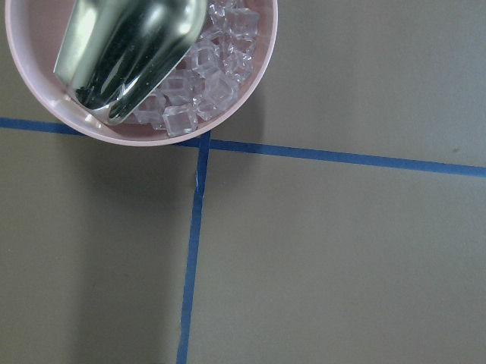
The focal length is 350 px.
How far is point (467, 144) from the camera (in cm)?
36.6
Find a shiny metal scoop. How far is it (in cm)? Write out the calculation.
Location: (129, 42)
Edges: (55, 62), (178, 62)
Span in the image = 178 − 55 = 123 px
Actual span ≈ 10.3 cm
Distance = focal length × actual span ÷ span in the image = 350 × 10.3 ÷ 123 = 29.3 cm
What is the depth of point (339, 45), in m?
0.362
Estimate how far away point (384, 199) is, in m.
0.361
